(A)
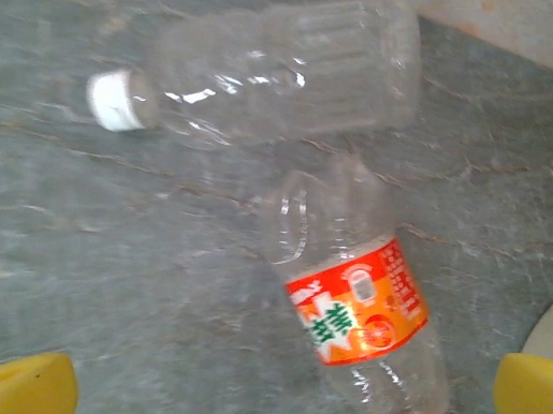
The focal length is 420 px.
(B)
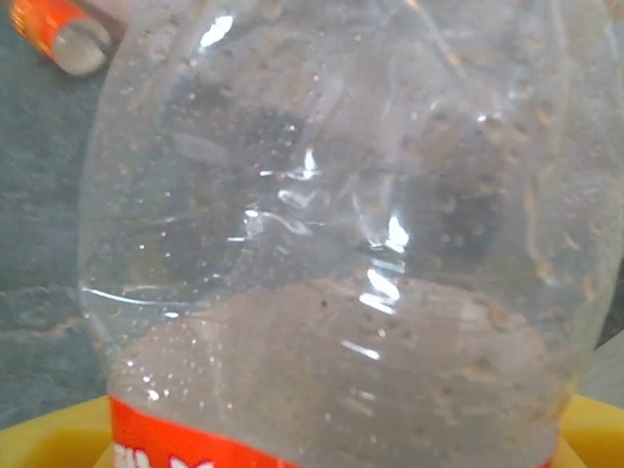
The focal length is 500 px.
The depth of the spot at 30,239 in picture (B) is 17.2 in.
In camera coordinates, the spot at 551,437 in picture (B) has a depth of 2.6 in.
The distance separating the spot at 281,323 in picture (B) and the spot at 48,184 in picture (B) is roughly 18.9 in.
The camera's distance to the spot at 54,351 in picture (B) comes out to 15.4 in.
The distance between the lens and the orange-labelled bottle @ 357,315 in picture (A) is 6.9 in.
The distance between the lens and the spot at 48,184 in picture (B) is 18.2 in.
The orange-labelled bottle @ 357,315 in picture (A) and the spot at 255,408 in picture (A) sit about 3.4 in from each other.
